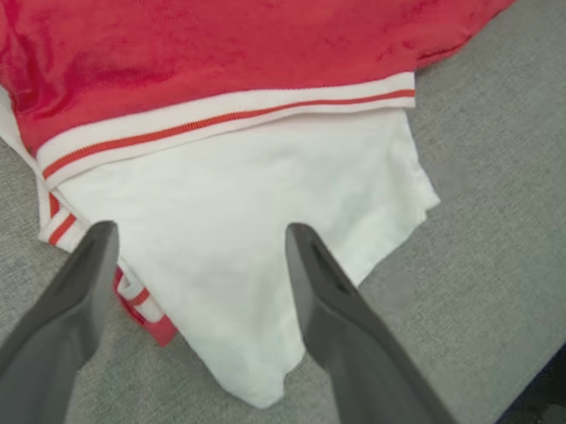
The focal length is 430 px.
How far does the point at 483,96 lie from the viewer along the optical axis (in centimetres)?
26.2

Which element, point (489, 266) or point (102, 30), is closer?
point (102, 30)

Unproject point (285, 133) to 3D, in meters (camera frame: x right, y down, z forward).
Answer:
(0.001, -0.034, 0.187)

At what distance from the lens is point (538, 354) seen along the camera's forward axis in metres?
0.237

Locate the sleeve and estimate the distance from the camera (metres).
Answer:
(241, 218), 0.174 metres

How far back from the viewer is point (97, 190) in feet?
0.498

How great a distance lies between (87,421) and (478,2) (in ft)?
0.930

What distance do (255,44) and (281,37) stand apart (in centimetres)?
1.3

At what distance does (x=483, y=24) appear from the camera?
254mm

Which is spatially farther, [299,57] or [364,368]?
[299,57]

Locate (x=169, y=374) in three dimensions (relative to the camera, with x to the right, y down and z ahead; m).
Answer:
(-0.044, 0.064, 0.162)

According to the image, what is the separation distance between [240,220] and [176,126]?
0.046m

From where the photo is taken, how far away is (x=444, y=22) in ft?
0.785

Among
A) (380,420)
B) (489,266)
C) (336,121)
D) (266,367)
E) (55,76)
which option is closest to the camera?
(380,420)

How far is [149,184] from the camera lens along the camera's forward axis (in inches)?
6.26

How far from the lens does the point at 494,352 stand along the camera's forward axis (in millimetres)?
227

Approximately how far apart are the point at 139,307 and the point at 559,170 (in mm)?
246

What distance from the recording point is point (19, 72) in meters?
0.139
